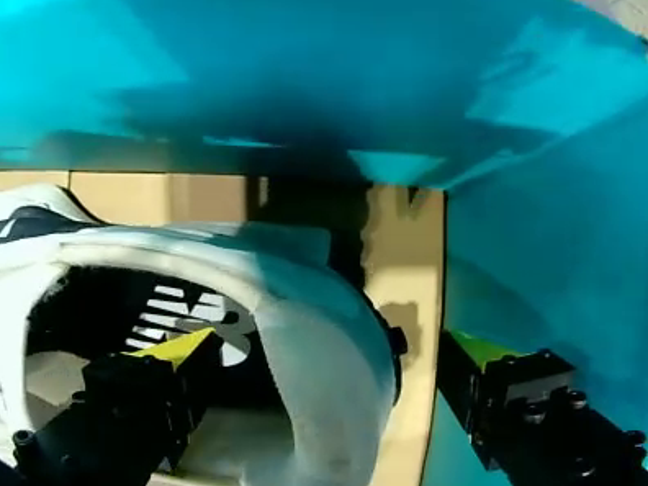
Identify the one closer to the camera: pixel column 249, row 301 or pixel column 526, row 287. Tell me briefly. Closer: pixel column 249, row 301
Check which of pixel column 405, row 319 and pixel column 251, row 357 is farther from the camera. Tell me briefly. Pixel column 405, row 319 sits farther back.
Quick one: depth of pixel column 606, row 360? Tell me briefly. I'd say 0.064 m.
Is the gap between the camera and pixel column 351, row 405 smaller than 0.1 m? Yes
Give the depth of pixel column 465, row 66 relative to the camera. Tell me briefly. 0.057 m.
